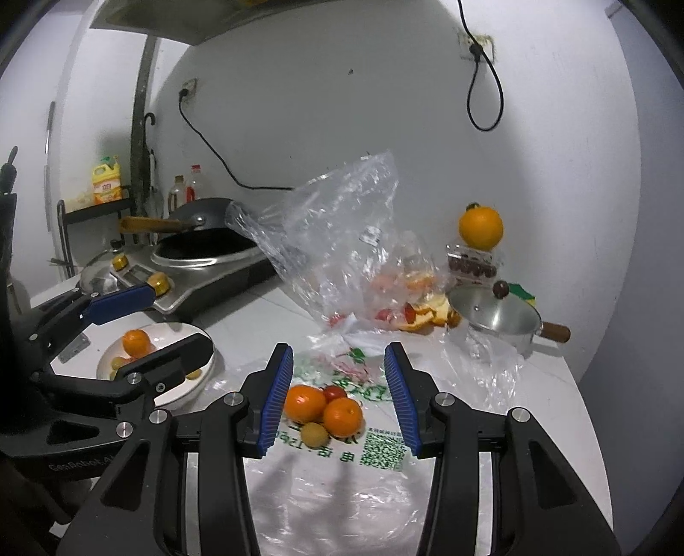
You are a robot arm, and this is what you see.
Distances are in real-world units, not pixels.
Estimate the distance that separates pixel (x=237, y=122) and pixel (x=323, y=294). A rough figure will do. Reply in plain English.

The direct distance between pixel (x=237, y=122) and pixel (x=323, y=294) works out to 68 centimeters.

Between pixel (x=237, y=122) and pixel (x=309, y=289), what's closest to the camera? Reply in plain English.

Of pixel (x=237, y=122) and pixel (x=309, y=289), the lower depth value goes to pixel (x=309, y=289).

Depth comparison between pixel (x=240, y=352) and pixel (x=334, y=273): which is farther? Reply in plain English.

Looking at pixel (x=240, y=352) and pixel (x=334, y=273), the one further back is pixel (x=334, y=273).

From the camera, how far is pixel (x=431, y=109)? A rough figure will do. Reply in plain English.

The camera depth at pixel (x=431, y=109) is 51 centimeters.

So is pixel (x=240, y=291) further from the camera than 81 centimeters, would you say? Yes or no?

No.

